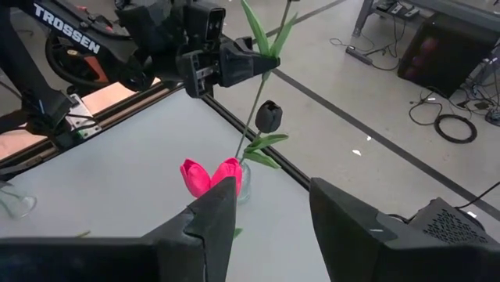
Pointing the TCP at the broad leaf seen at [259, 34] means moving it in the image up.
The z-distance from the camera to the broad leaf seen at [259, 34] is 34 centimetres.
Depth-wise, along the approach, the black tulip seen at [269, 113] lies in front of the fingers by 21 centimetres.
